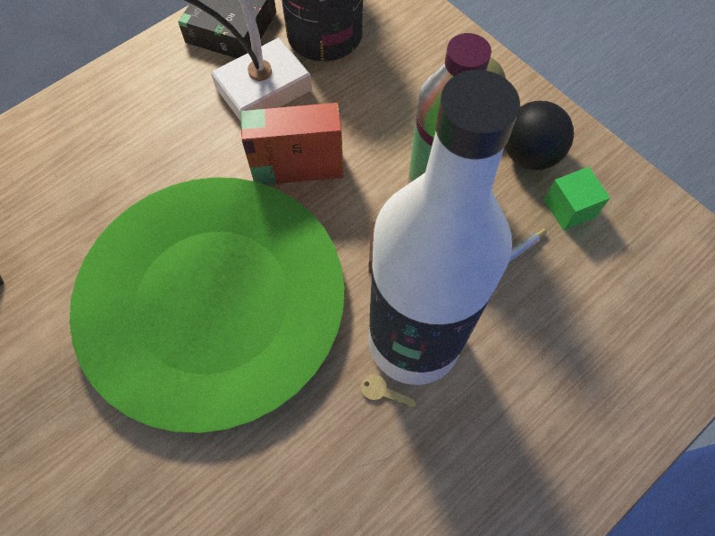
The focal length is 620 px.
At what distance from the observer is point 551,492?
18.11 inches

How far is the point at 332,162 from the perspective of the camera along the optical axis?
1.793 ft

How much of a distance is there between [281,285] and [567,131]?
279 mm

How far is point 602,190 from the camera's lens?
526 mm

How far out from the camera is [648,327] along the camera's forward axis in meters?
0.512

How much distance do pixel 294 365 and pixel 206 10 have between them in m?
0.293

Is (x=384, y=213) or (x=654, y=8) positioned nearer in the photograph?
(x=384, y=213)

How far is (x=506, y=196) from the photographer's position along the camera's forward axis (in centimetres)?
56.4

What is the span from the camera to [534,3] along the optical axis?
1.823m

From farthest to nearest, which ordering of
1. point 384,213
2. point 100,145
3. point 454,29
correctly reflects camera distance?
point 454,29 > point 100,145 > point 384,213

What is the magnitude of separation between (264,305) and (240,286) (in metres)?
0.027

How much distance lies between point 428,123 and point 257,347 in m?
0.223

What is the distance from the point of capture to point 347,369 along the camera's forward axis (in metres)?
0.498

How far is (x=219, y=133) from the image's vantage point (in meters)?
0.593

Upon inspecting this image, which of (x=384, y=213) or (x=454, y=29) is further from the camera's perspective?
(x=454, y=29)

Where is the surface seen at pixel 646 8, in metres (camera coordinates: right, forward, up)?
(0.851, 1.814, 0.764)

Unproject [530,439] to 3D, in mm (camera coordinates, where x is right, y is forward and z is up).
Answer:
(133, 476, -133)
